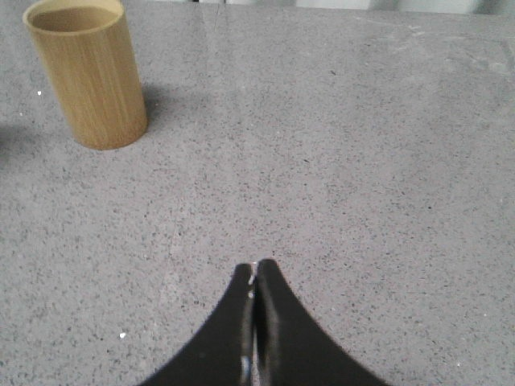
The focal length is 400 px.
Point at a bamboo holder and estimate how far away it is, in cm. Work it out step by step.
Position in the image: (87, 74)
Endpoints: (52, 86), (132, 51)
Size in the image = sqrt((132 - 52)^2 + (86 - 51)^2) = 87 px
True size: about 7.9 cm
Distance from the camera = focal length * true size / size in the image = 400 * 7.9 / 87 = 36.3 cm
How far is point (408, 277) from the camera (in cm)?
32.5
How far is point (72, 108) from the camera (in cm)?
37.4
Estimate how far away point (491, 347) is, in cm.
28.8
